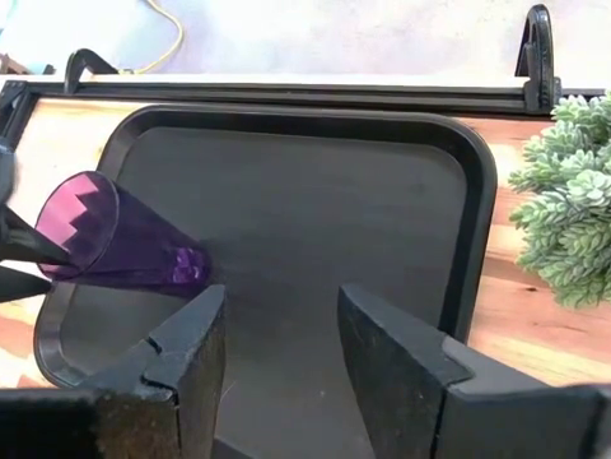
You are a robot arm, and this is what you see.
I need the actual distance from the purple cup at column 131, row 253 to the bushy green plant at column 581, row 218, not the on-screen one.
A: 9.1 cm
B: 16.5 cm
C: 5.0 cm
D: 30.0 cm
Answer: D
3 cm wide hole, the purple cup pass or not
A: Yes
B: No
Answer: B
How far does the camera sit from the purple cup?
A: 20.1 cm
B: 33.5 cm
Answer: B
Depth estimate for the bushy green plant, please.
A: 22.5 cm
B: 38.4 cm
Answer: A
